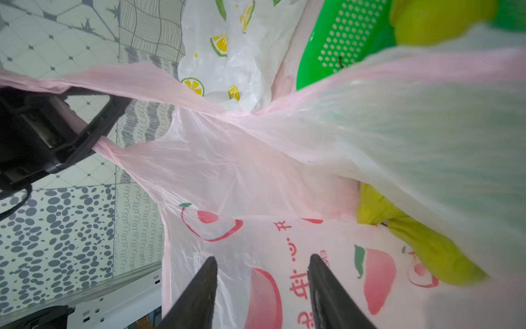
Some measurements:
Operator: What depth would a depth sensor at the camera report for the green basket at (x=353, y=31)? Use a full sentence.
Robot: Relative to the camera, the green basket at (x=353, y=31) sits at a depth of 24.7 centimeters.
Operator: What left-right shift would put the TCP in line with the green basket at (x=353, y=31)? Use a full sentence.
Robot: The side-to-side move that centers the gripper on the green basket at (x=353, y=31) is 12.3 centimeters to the right.
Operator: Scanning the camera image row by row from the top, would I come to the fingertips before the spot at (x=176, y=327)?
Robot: Yes.
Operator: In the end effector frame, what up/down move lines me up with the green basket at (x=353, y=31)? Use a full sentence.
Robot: Looking through the wrist camera, the vertical separation between the gripper's forward line and the green basket at (x=353, y=31) is 12.3 centimeters up.
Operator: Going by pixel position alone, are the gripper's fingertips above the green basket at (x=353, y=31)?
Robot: No.
